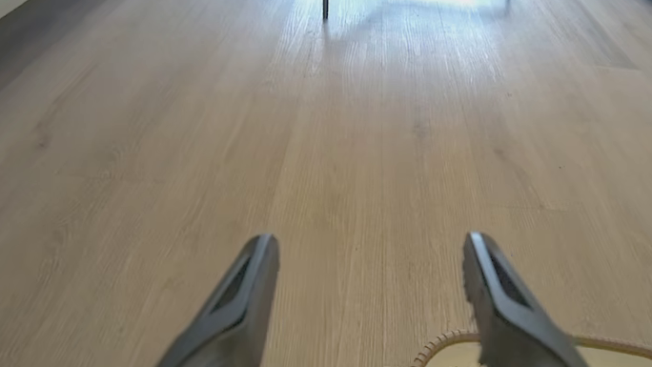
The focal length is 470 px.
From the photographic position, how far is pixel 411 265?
0.702 metres

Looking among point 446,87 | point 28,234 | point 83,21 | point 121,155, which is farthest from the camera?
point 83,21

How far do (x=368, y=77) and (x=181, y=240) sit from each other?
23.50 inches

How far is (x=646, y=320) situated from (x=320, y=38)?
998mm

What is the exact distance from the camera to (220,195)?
823 mm

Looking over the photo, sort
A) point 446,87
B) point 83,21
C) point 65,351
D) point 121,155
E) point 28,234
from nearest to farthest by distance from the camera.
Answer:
point 65,351 → point 28,234 → point 121,155 → point 446,87 → point 83,21

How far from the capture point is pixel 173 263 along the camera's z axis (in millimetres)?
719

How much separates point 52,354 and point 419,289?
48.3 centimetres

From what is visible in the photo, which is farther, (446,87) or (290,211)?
(446,87)

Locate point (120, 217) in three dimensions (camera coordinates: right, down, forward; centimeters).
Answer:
(-32.7, 5.5, 79.0)

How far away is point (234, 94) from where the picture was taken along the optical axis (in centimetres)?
105.3

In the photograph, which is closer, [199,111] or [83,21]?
[199,111]

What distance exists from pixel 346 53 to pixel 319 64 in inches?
3.61

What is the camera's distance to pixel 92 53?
1177 mm

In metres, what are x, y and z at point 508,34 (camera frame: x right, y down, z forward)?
(0.532, -0.439, 1.312)

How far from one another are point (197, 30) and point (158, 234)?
0.713 meters

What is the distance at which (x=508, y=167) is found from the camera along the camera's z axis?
0.873 m

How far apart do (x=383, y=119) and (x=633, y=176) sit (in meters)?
0.518

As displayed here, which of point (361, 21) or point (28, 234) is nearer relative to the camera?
point (28, 234)

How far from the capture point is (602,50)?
49.26 inches

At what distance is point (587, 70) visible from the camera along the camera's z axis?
45.84 inches

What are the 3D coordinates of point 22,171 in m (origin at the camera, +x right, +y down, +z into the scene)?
(-0.529, -0.022, 0.876)

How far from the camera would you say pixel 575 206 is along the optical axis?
79.0cm
